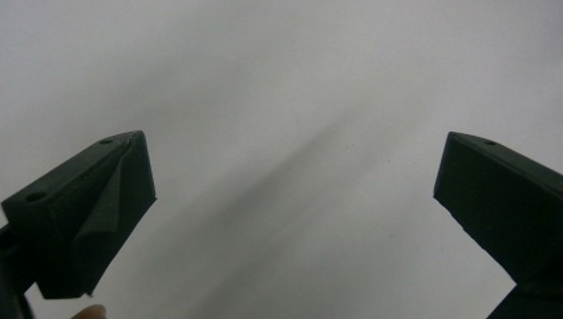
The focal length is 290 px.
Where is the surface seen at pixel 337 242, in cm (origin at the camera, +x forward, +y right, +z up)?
(14.6, 2.8, -4.2)

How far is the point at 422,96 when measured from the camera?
6.10 inches

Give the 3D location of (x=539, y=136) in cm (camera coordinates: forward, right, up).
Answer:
(16.5, 14.9, 1.4)

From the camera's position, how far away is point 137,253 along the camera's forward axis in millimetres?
131

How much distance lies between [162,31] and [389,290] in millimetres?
171

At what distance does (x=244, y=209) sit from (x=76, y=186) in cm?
8.7

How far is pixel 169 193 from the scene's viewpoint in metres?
0.13

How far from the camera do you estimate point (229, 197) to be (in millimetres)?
138

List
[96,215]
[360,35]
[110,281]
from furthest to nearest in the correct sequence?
[360,35]
[110,281]
[96,215]

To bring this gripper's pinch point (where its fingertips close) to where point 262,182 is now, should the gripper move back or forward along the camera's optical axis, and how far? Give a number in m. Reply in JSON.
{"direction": "forward", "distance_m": 0.033}

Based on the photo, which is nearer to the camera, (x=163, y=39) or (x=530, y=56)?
(x=163, y=39)

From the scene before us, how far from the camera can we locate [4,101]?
0.412ft

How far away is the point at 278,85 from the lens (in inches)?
5.65

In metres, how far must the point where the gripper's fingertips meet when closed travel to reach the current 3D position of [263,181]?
0.04

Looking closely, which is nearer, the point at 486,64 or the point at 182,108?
the point at 182,108

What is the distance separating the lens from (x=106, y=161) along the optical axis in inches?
2.64

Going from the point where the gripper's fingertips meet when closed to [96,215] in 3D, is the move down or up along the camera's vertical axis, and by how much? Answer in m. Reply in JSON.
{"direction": "down", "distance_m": 0.017}

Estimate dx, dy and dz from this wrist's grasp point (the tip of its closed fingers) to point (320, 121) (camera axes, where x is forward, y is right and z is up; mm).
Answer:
(38, 15, 15)

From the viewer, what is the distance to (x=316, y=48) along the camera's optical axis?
0.482 feet

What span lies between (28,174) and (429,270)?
0.20 meters

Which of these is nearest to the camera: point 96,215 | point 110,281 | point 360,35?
point 96,215

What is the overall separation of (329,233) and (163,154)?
3.51 inches

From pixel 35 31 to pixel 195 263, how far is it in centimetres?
12.7

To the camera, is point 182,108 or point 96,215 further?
point 182,108

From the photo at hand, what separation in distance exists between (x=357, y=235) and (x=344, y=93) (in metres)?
0.07

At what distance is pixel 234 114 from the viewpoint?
140 mm

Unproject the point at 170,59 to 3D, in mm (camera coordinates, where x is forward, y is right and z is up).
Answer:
(136, -53, 48)
